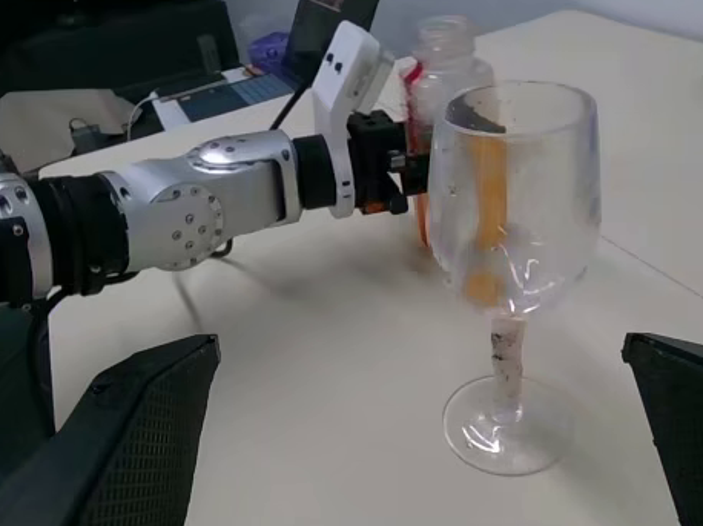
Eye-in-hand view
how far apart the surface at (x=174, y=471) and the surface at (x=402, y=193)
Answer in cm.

32.3 centimeters

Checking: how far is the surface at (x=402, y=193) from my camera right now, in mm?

389 millimeters

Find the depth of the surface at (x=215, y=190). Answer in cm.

34.6 centimeters

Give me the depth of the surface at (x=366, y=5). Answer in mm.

837 millimeters

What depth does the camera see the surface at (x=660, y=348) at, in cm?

9.1 centimeters

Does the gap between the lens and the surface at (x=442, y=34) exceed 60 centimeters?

no

